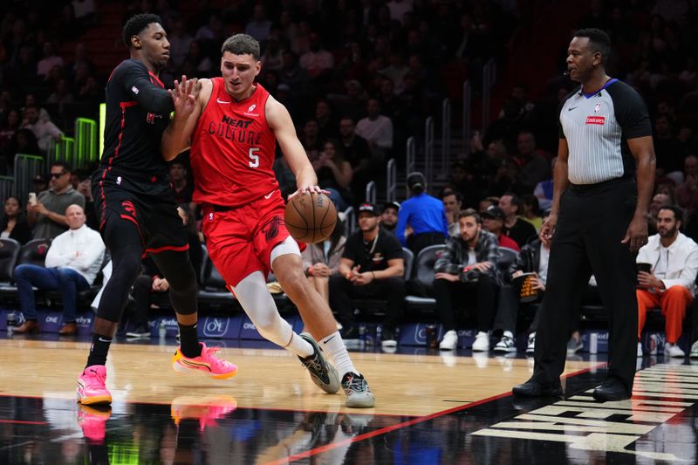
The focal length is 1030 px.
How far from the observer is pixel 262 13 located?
17406mm

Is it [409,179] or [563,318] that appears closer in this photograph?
[563,318]

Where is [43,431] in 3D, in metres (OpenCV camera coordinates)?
(-1.26, 0.82, 4.23)

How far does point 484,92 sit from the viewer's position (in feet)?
49.3

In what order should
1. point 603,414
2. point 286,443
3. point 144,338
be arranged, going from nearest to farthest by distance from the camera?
point 286,443, point 603,414, point 144,338

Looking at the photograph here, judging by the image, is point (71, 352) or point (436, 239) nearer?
point (71, 352)

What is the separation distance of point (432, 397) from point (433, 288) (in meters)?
4.97

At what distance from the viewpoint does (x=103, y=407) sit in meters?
4.95

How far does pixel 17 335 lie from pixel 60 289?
2.70 feet

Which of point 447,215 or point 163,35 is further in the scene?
point 447,215

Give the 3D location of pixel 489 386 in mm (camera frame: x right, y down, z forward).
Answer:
(856, 939, 6242)

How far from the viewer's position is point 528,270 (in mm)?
10094

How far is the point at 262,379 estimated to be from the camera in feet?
21.2

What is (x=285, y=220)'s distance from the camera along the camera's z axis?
525 cm

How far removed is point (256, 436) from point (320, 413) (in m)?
0.70

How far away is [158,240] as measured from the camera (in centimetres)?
554

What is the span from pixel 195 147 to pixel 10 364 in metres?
2.63

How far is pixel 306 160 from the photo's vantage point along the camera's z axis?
5.34 m

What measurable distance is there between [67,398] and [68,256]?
21.1ft

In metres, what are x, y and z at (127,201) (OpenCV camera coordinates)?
(-1.15, -0.16, 5.36)

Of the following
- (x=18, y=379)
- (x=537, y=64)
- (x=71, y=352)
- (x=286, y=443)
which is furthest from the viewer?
(x=537, y=64)

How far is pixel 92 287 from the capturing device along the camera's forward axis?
11531mm

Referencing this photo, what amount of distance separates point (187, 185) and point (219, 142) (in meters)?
8.05
